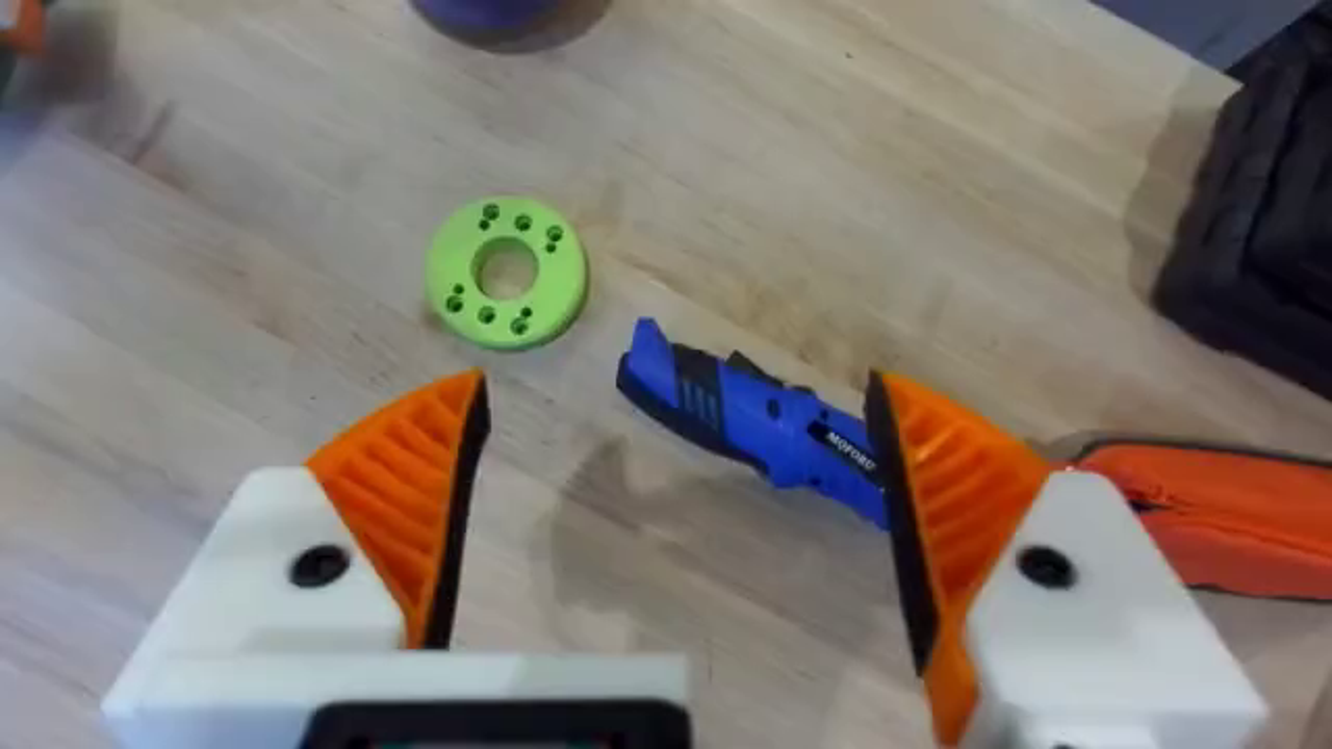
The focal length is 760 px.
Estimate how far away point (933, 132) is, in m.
0.480
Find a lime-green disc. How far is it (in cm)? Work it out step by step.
Position in the image: (502, 323)
Edges: (427, 272), (585, 272)
Size in pixels = 585 − 427 = 158 px
Actual size ≈ 8.8 cm
Depth = focal length × actual size / size in pixels = 760 × 8.8 / 158 = 42.3 cm
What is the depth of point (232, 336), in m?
0.430
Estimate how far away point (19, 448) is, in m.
0.413
